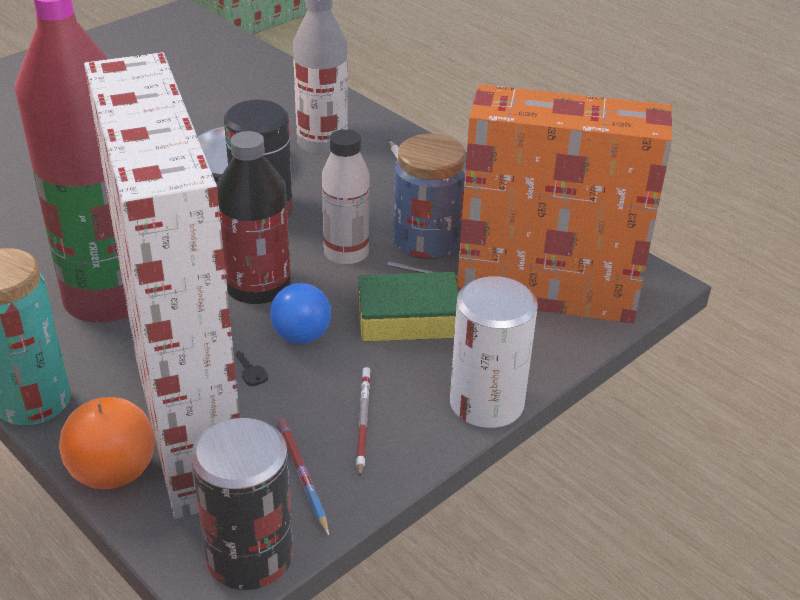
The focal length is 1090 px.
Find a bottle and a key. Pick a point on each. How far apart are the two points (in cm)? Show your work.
Bottle: pixel (345, 200), depth ≈ 107.1 cm
Key: pixel (252, 372), depth ≈ 98.6 cm
Difference across the image ≈ 18.2 cm
Depth difference = 107.1 − 98.6 = 8.5 cm
Distance = √(difference across the image² + depth difference²) = √(18.2² + 8.5²) = 20.1 cm
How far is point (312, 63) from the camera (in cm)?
121.3
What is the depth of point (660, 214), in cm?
255.4
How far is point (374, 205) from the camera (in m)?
1.205
